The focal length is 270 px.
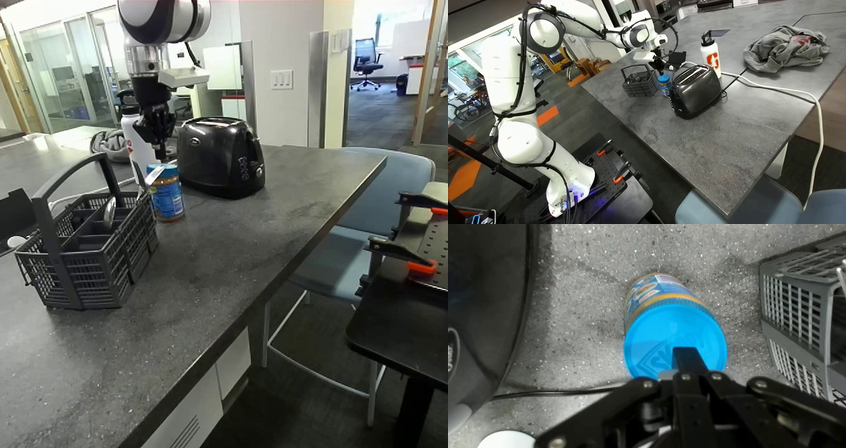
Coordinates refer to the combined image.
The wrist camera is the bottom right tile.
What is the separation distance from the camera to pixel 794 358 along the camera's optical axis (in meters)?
0.281

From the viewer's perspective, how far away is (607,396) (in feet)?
0.362

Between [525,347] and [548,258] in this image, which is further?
[525,347]

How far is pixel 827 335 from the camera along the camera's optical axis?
210 millimetres

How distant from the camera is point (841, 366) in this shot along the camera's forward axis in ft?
0.707

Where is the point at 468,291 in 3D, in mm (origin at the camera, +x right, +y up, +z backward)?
(-118, 30, -175)

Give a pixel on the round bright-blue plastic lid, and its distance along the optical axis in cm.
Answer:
(671, 335), 18.6 cm

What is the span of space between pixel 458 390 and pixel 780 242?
1.086 feet

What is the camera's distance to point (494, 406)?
0.341 meters

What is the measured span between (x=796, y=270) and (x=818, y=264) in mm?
18

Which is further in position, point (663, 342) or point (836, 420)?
point (663, 342)

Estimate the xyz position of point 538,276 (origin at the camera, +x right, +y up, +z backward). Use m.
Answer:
(-0.117, 0.064, -0.285)

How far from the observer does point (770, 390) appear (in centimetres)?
11.7

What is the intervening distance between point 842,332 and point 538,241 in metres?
0.301

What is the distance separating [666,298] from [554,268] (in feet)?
0.491

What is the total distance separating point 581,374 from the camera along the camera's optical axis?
13.26 inches

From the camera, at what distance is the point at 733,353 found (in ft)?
1.136

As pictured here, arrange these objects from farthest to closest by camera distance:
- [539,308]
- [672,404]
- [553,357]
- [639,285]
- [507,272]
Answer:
[553,357], [539,308], [639,285], [507,272], [672,404]
